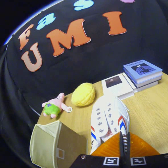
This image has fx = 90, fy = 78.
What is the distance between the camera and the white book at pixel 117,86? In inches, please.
20.1 in.
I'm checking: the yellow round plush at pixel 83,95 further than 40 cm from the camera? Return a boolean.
True
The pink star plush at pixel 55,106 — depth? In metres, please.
0.612 m.
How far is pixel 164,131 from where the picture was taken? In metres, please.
0.176 m.
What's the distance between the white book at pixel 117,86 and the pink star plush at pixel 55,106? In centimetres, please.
43.5 cm.
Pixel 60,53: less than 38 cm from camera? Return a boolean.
False
